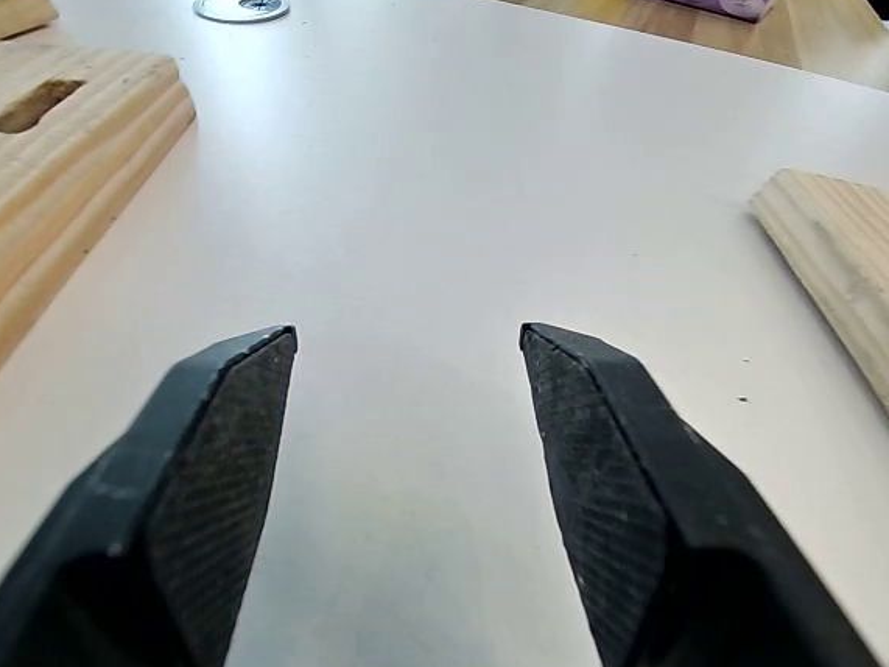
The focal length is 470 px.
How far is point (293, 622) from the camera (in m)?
0.087
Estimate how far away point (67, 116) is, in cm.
16.4
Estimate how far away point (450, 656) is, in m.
0.086
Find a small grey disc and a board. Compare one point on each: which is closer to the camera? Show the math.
Small grey disc: at (254, 10), depth ≈ 31.0 cm
Board: at (25, 144), depth ≈ 15.1 cm
Depths: 15.1 < 31.0
Answer: board
